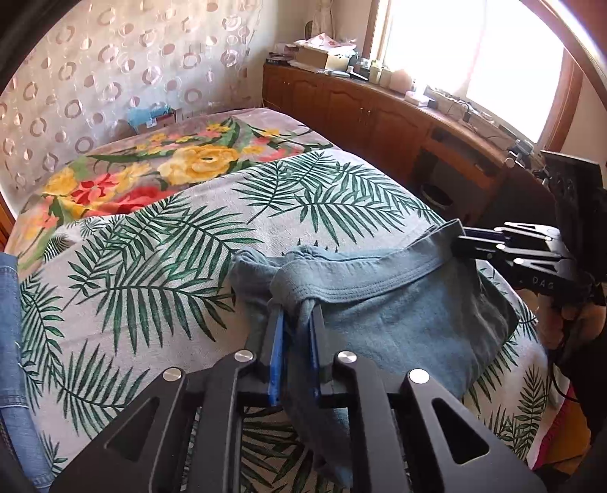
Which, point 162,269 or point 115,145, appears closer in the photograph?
point 162,269

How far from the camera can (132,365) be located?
119mm

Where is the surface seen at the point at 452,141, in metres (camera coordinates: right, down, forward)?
(0.736, -0.548, 0.846)

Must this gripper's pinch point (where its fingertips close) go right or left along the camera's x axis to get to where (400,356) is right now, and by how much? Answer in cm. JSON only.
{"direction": "right", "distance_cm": 6.8}

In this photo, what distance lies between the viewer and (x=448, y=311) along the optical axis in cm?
16.0

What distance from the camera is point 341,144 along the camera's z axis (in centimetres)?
138.0

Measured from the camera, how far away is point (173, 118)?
1.208 metres

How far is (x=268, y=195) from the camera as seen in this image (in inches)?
9.48

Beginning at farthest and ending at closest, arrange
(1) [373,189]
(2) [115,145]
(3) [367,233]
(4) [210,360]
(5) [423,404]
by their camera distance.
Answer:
1. (2) [115,145]
2. (1) [373,189]
3. (3) [367,233]
4. (4) [210,360]
5. (5) [423,404]

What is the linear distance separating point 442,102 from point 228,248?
1.554 metres

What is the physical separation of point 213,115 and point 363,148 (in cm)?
88.1

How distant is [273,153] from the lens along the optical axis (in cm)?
79.4

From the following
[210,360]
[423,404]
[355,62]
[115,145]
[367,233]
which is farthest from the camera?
[355,62]

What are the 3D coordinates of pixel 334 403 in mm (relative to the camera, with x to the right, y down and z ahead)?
(12, 48, 65)

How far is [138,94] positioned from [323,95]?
1.301 m

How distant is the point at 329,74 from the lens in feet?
3.800

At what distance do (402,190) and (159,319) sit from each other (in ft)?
1.002

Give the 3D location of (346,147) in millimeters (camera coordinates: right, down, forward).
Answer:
(307, -695, 1364)

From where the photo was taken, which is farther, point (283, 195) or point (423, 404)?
point (283, 195)

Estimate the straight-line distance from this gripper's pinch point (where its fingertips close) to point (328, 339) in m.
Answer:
0.043

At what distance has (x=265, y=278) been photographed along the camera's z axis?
0.140 metres

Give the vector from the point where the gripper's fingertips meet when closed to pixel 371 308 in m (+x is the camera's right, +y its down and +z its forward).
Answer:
(0.047, -0.001, 0.012)

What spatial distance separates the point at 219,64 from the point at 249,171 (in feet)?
5.727

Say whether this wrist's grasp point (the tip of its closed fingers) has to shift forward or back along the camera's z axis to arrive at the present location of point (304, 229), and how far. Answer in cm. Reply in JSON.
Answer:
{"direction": "forward", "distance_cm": 8.3}

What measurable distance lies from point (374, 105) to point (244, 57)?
115.2cm

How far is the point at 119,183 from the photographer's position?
0.640m
